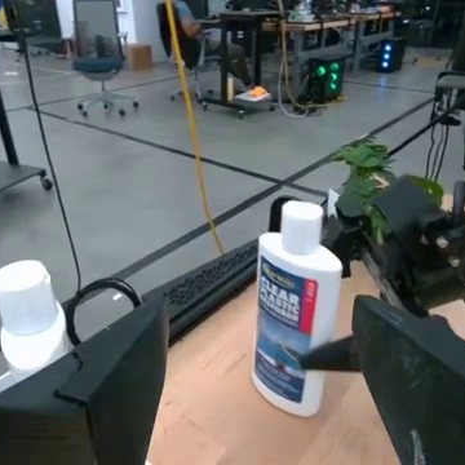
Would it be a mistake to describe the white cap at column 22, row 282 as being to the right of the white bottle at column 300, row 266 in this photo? Yes.
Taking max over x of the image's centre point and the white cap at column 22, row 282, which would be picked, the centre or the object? The centre.
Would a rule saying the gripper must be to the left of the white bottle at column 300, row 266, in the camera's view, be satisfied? Yes.
